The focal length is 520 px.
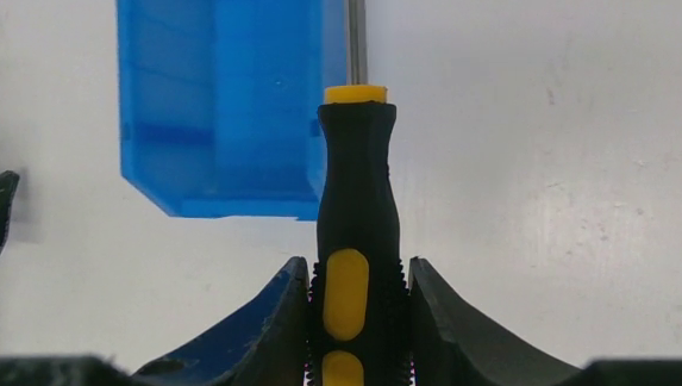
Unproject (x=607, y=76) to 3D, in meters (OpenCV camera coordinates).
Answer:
(0.202, -0.088, 0.380)

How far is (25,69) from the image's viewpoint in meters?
0.529

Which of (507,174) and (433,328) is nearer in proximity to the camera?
(433,328)

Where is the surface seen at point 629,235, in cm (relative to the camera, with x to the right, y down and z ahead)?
(22.2, 3.2, 38.2)

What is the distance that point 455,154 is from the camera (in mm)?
415

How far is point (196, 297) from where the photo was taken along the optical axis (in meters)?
0.490

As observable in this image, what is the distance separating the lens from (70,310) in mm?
532

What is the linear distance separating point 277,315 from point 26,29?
553 millimetres

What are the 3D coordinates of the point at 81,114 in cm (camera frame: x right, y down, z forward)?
(-25.2, -7.6, 51.3)

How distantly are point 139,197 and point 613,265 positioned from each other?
0.423 metres

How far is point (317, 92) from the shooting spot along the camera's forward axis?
1.081ft

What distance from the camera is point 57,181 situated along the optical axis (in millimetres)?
526

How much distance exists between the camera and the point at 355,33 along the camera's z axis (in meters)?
0.415

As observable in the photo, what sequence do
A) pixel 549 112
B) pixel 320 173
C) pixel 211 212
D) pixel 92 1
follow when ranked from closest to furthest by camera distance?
pixel 320 173 < pixel 549 112 < pixel 211 212 < pixel 92 1

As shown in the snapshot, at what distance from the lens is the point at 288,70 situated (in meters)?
0.450

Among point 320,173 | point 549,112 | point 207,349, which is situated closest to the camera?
point 207,349

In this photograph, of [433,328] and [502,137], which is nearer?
[433,328]

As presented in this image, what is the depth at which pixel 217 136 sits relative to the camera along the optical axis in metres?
0.469

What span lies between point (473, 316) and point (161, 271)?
45.2 centimetres

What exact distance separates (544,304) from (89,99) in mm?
457

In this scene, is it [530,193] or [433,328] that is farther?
[530,193]

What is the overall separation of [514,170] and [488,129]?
0.129ft

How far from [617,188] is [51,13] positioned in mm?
539
